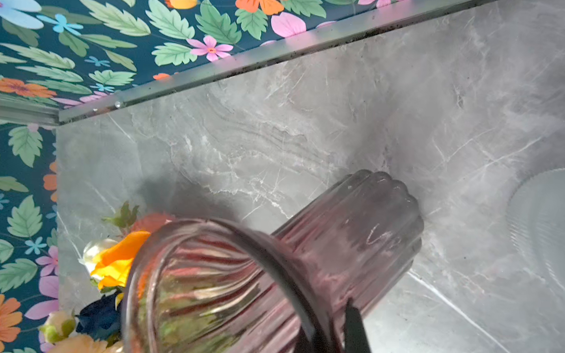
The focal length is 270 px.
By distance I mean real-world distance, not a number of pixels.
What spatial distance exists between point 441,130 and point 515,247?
4.62 inches

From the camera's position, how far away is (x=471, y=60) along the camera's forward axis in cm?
22.8

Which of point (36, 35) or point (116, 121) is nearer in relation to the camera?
point (36, 35)

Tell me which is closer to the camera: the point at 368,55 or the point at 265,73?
the point at 368,55

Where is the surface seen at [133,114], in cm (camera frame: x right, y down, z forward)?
(-23.5, -9.5, 47.7)

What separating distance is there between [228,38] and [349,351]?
369 mm

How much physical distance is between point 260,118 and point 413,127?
0.622ft

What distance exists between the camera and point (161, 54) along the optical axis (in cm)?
40.2

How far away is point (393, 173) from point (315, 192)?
9.1 centimetres

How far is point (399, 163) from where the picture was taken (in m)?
0.259

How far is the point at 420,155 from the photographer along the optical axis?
0.817 ft

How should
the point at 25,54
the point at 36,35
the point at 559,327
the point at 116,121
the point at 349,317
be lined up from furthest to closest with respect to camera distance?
the point at 116,121
the point at 25,54
the point at 36,35
the point at 559,327
the point at 349,317

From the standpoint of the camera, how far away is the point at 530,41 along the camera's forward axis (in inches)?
8.00

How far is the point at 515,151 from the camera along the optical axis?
8.18 inches

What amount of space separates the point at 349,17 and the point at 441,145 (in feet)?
0.578

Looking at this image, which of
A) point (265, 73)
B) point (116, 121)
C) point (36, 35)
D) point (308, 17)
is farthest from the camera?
point (116, 121)

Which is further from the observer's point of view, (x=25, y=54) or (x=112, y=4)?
(x=25, y=54)

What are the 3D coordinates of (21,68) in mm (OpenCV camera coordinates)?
(-368, -146, 453)

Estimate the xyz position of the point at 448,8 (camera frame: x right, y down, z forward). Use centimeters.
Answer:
(16.8, -16.1, 24.3)

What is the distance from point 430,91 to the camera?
24.6 centimetres

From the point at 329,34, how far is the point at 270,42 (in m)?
0.083

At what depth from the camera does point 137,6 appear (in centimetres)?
31.3

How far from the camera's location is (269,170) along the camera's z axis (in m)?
0.340
